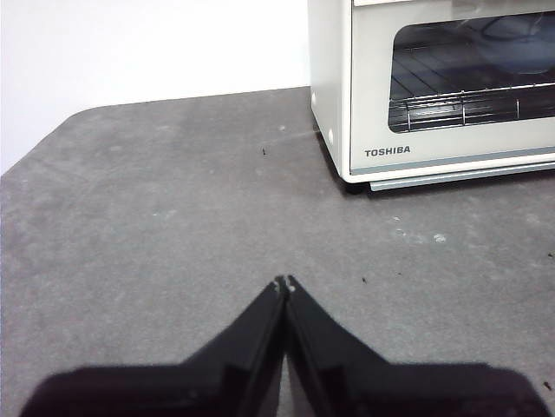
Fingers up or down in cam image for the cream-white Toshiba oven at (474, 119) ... up
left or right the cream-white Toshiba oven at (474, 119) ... right
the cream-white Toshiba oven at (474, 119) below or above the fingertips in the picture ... above
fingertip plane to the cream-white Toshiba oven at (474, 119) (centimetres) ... 25.0
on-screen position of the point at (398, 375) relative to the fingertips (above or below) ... below
